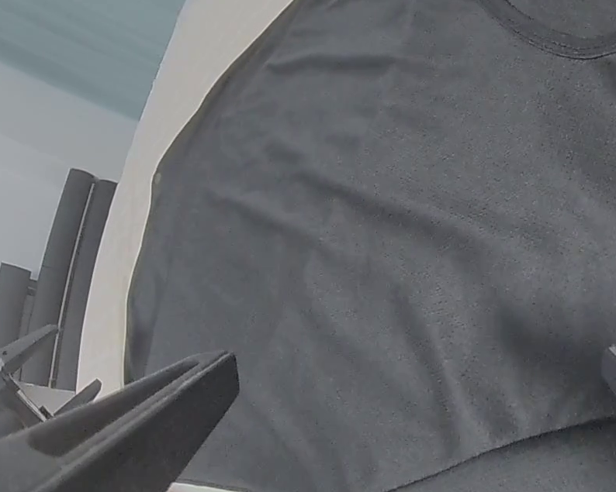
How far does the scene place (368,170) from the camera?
8.38 inches

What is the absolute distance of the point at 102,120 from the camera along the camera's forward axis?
247.5 cm

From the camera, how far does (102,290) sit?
2.720ft

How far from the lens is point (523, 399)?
4.77 inches

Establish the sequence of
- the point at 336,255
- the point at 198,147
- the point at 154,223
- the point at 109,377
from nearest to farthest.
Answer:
the point at 336,255, the point at 198,147, the point at 154,223, the point at 109,377

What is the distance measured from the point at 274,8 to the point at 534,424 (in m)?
0.48

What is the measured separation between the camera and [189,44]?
850 mm

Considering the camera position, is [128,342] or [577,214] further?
[128,342]

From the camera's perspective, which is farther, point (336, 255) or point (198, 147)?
point (198, 147)

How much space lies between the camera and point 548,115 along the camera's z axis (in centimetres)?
13.2

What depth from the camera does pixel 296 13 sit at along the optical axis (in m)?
0.36

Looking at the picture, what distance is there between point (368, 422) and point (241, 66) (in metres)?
0.40

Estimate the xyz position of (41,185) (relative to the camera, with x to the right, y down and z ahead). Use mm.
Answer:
(-1589, -282, 2235)

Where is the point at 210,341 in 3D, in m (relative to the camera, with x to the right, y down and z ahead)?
(-0.075, 0.074, 0.318)

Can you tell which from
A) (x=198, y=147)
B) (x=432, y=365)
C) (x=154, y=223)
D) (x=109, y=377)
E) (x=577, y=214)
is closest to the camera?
(x=577, y=214)

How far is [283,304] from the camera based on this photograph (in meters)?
0.25

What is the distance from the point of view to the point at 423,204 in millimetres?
176

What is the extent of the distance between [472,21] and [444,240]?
0.382 ft

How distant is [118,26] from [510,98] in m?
2.31

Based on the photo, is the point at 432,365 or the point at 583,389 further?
the point at 432,365

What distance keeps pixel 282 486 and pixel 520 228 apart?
187 millimetres

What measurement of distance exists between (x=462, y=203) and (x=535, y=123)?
4.5 centimetres

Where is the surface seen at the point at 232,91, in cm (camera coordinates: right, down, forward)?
(-9.1, -17.1, 44.1)
